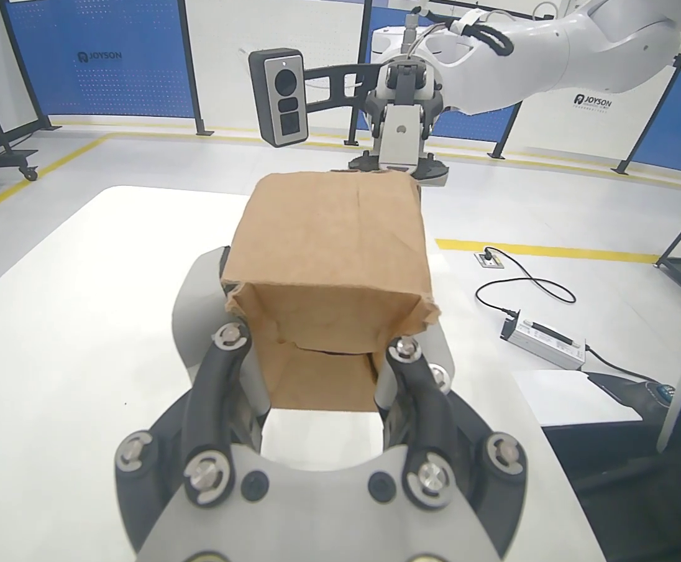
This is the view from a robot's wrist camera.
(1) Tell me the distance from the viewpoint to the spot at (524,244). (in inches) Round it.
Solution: Maybe 69 inches.
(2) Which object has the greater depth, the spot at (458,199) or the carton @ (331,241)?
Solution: the spot at (458,199)
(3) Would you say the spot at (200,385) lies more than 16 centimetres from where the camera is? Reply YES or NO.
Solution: NO
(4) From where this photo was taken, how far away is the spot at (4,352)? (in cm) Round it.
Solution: Approximately 25 centimetres.
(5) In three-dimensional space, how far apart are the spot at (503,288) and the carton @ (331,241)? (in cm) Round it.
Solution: About 153 centimetres.
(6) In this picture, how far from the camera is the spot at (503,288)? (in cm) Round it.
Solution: 143 centimetres.
